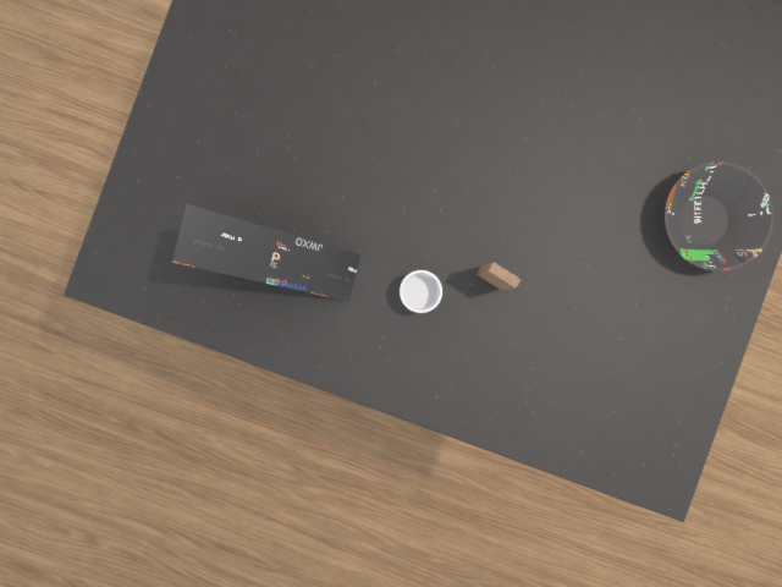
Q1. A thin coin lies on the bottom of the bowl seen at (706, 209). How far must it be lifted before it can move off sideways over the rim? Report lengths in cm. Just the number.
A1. 3.1

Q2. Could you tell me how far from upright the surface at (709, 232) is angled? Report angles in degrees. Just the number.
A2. 90

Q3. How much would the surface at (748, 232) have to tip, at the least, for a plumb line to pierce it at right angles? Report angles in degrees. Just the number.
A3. 45

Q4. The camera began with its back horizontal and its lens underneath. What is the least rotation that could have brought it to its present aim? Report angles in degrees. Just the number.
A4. 0

